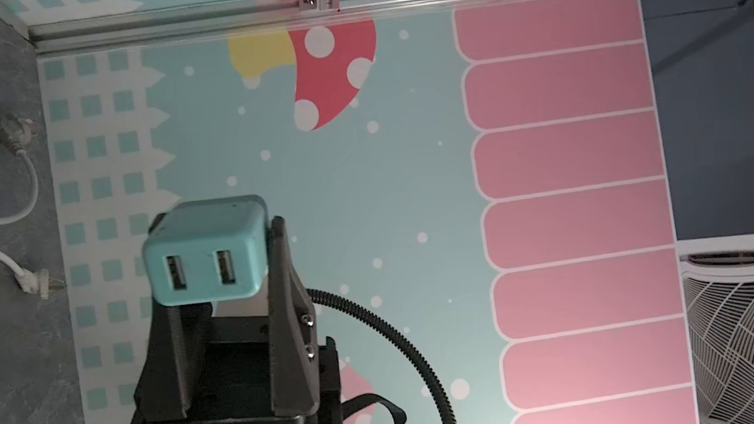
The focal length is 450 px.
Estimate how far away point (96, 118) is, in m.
0.70
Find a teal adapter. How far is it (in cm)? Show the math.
Position in the image: (204, 248)
Edges: (143, 257), (265, 244)
Span in pixels = √((265 − 143)² + (257 − 244)²) = 123 px
True span ≈ 4.4 cm
Depth = focal length × true span ÷ span in pixels = 450 × 4.4 ÷ 123 = 16.1 cm
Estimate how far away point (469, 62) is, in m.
0.72
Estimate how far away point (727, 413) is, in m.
1.92
